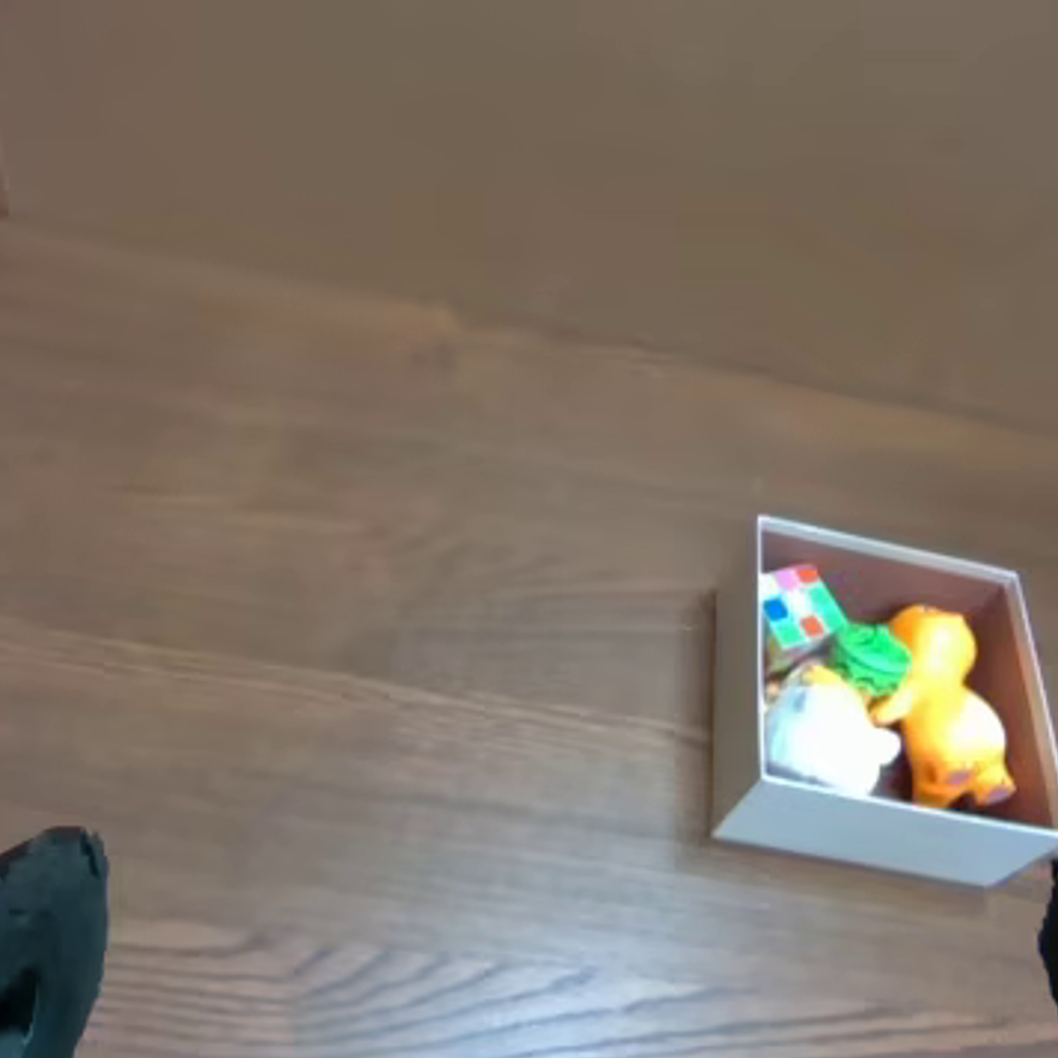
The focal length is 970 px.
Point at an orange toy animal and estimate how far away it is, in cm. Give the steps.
Location: (952, 726)
Edges: (901, 613), (962, 797)
Size in pixels = sqrt((962 - 901)^2 + (797 - 613)^2) = 194 px
Real size: about 13.0 cm
Depth = focal length * real size / size in pixels = 970 * 13.0 / 194 = 65.0 cm
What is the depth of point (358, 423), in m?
0.743
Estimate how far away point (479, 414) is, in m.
0.776
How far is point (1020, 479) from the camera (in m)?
0.869
